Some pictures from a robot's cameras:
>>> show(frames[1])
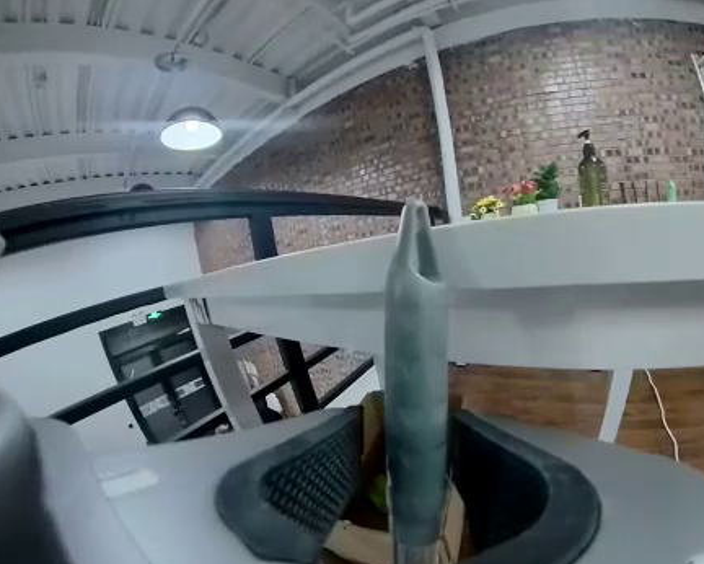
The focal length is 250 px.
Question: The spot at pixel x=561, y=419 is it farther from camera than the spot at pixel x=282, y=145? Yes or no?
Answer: No

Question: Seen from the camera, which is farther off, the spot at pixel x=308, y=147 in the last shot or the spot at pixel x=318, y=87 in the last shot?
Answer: spot at pixel x=308, y=147 in the last shot

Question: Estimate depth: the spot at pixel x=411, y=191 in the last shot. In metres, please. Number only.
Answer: 2.08

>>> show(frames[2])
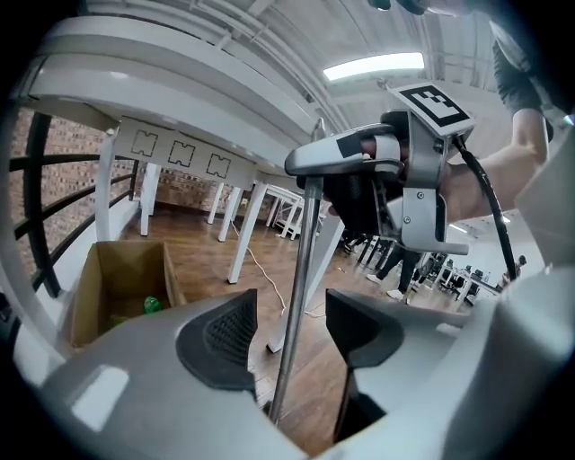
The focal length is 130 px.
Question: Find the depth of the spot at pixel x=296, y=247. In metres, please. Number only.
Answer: 2.03

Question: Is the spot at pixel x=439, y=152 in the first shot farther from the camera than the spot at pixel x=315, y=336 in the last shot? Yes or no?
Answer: Yes

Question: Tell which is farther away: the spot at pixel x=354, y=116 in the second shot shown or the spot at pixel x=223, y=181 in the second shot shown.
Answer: spot at pixel x=354, y=116 in the second shot shown

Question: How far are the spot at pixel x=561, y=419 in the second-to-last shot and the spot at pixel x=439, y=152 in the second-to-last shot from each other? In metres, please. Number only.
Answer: 2.02

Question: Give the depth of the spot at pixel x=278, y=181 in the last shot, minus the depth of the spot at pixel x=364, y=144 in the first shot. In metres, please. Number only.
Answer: -1.67

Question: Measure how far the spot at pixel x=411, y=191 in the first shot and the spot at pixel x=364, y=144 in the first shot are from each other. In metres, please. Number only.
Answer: 0.72

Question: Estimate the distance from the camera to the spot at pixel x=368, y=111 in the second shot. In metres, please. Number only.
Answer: 1.98

